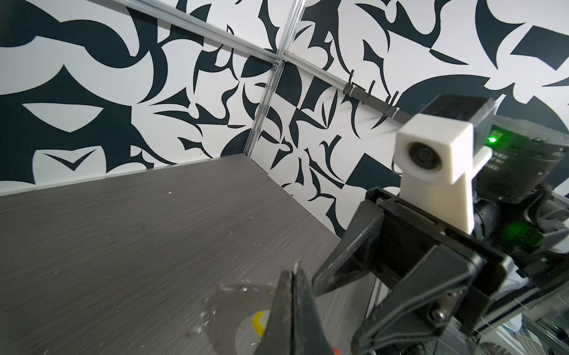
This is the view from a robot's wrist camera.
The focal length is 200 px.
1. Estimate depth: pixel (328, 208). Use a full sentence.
Measured from the camera, pixel (328, 208) is 827 millimeters away.
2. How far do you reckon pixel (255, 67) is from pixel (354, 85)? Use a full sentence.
The 3D distance between pixel (255, 67) and pixel (354, 85) comes to 381 millimeters.
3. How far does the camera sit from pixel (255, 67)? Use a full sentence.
Measured from the camera, pixel (255, 67) is 766 millimeters away.
